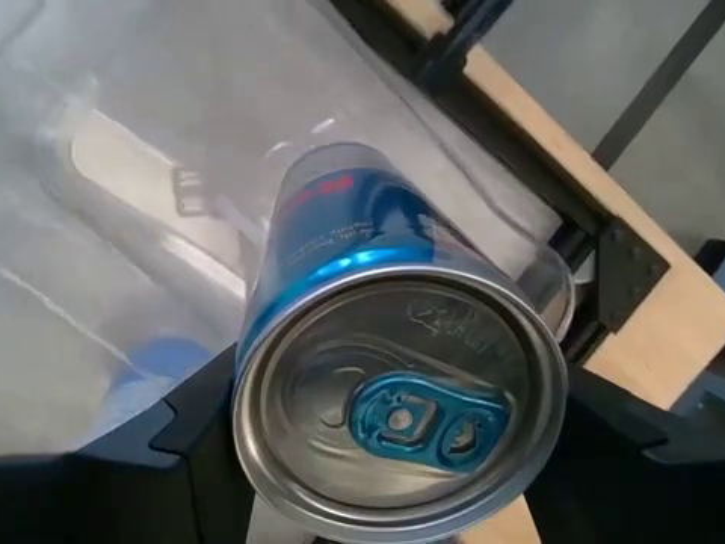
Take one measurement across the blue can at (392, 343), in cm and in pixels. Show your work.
Actual size ~ 5.2 cm
Edges: (254, 486), (479, 254)
Size in the image = sqrt((479 - 254)**2 + (486 - 254)**2) = 323 px
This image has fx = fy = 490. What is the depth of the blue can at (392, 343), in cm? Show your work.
Distance = focal length * actual size / size in the image = 490 * 5.2 / 323 = 7.9 cm
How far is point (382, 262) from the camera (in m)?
0.073
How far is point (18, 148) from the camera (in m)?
0.259
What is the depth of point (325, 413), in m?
0.081
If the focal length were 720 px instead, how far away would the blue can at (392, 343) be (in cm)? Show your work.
Distance = focal length * actual size / size in the image = 720 * 5.2 / 323 = 11.6 cm
